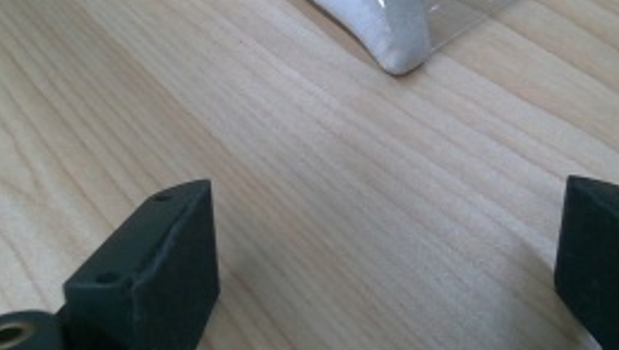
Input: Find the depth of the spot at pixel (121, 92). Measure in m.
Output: 0.132 m.
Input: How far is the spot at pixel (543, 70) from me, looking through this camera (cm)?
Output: 12.8 cm.
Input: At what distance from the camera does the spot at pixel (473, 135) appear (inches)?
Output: 4.7 in.
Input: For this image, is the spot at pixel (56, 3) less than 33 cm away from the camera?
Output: Yes.
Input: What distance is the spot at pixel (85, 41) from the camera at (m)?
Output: 0.141 m.
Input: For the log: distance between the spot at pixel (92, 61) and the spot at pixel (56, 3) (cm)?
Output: 2.6 cm.
